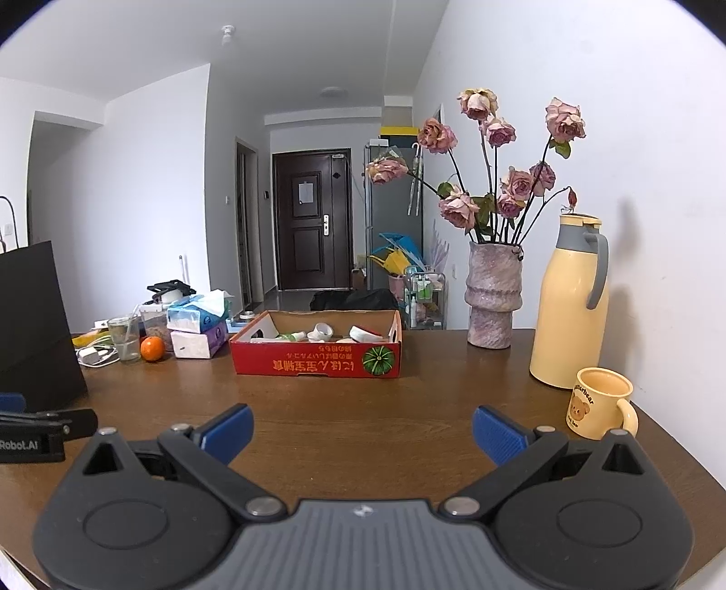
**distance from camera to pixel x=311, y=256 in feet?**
16.6 ft

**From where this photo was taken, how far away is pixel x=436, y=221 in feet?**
8.5 ft

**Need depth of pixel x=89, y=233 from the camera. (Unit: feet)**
8.7 ft

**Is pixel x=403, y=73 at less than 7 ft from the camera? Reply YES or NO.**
NO

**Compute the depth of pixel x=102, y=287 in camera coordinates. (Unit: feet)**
9.3 ft

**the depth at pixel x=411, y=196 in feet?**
10.4 ft

